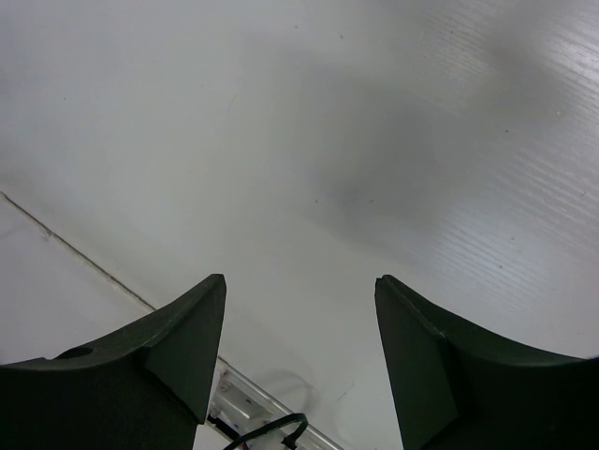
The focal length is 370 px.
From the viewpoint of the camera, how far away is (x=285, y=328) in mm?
340

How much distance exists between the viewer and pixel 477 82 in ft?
0.64

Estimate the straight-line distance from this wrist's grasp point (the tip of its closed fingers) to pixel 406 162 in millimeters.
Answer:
121

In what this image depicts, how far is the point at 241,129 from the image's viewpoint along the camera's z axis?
10.74 inches

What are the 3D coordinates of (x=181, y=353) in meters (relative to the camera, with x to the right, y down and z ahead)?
(-0.033, 0.032, 0.096)

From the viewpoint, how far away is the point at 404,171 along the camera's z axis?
0.23 m

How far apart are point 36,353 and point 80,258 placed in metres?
0.34

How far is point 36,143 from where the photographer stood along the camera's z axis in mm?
399

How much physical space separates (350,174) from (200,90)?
0.13 meters

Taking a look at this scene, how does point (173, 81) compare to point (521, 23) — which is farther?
point (173, 81)

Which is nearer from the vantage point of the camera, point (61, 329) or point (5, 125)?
point (5, 125)

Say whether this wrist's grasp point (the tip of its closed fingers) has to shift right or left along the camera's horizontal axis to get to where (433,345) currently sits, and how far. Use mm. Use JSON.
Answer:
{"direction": "right", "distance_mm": 32}

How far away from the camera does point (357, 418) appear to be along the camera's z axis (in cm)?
34.6

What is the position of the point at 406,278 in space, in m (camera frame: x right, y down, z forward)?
(0.071, 0.035, 0.262)

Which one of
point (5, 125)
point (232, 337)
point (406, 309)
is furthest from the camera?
point (5, 125)

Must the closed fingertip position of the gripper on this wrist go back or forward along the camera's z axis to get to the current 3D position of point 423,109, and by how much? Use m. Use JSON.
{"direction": "forward", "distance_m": 0.063}

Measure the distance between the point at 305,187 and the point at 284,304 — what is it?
0.12m

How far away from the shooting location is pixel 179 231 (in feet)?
1.15

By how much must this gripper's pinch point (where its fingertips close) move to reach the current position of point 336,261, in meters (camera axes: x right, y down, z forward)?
(0.026, 0.002, 0.134)

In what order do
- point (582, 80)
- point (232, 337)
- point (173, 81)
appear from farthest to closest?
1. point (232, 337)
2. point (173, 81)
3. point (582, 80)

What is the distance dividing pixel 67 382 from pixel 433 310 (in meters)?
0.09

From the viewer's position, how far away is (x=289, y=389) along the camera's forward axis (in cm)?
37.5

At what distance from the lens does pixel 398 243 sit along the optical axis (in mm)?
253

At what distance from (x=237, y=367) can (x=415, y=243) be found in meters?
0.25

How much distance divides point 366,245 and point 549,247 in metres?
0.11

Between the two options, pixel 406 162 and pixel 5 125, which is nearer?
pixel 406 162

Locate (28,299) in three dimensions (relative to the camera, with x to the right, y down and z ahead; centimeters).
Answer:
(-43.3, 10.9, 56.7)
